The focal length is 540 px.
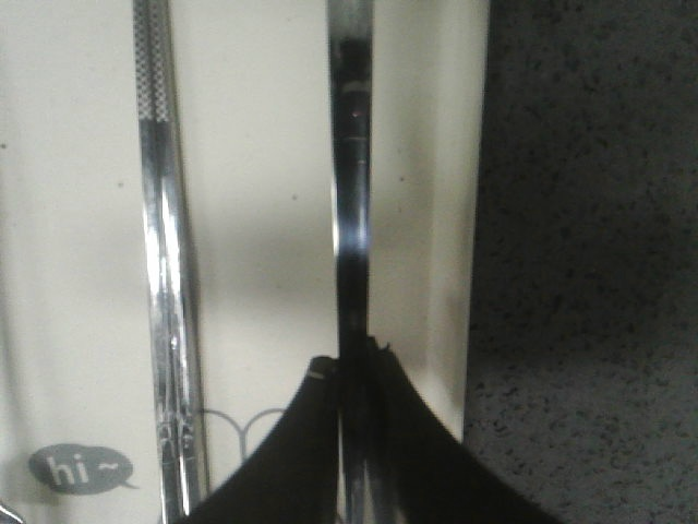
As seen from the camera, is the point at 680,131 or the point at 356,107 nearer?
the point at 356,107

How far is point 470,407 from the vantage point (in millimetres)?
158

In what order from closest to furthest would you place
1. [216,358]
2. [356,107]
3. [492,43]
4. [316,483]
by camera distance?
[316,483], [356,107], [492,43], [216,358]

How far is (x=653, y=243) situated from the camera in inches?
5.70

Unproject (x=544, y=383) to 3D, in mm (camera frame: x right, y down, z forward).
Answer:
(57, 39, 156)

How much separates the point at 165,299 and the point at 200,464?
0.05m

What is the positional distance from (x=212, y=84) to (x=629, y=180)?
111 mm

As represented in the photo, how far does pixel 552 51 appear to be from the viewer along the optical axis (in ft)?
0.44

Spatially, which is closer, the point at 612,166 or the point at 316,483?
the point at 316,483

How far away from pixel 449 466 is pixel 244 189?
9.4 cm

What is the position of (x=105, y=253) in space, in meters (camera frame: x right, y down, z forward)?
(-0.067, 0.001, 0.150)

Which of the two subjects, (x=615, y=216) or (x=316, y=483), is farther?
(x=615, y=216)

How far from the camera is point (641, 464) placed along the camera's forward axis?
0.527 feet

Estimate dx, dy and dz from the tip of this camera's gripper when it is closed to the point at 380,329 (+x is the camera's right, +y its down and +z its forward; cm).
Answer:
(0.7, -0.9, 3.5)

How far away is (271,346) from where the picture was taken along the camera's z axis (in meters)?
0.15

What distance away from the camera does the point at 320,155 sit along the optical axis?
0.462 feet

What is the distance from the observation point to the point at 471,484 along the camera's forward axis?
68 mm

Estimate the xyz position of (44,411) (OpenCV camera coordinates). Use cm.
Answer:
(-9.0, 4.8, 16.2)

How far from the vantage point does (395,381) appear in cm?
9.8

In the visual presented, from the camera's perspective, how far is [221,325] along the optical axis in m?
0.15

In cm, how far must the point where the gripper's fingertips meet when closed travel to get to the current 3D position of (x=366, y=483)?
2.0

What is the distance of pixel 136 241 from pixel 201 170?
0.03 metres

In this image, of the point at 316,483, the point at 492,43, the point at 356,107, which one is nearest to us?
the point at 316,483

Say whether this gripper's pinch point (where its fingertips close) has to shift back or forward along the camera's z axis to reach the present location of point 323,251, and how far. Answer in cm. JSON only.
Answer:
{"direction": "forward", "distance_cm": 3.1}

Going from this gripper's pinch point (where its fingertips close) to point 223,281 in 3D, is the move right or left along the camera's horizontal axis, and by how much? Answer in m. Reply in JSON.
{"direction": "left", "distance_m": 0.037}

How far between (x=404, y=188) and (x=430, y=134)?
0.01 meters

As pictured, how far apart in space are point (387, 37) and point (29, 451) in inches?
6.28
